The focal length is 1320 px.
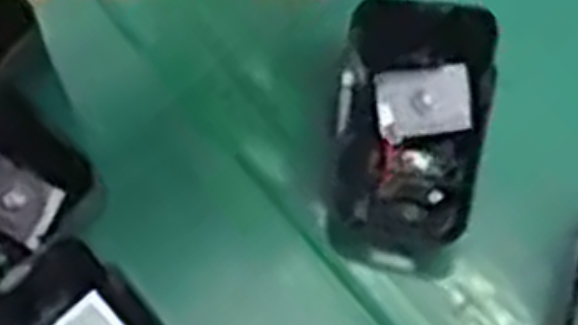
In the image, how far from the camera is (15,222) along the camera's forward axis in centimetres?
38.0

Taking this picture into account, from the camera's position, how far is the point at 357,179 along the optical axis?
0.40 metres

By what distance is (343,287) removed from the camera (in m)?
0.39

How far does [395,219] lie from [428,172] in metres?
0.02

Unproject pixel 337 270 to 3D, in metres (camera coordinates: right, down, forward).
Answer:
(0.014, 0.032, 0.386)

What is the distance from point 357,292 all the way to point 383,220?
2.7 centimetres

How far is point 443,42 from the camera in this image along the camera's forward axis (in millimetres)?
390

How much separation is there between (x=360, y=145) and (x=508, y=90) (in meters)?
0.17

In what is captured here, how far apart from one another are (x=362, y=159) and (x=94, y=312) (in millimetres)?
95

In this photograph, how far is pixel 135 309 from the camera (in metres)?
0.37

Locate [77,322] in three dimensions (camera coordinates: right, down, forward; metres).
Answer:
(-0.059, 0.045, 0.366)

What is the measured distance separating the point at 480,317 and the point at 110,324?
4.42 inches

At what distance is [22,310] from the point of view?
35.7 centimetres

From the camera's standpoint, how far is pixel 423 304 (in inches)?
15.97

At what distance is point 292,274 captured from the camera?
0.39 meters

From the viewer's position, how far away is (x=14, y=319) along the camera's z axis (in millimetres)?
357

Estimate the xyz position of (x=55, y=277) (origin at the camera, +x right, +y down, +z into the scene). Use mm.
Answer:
(-64, 31, 357)
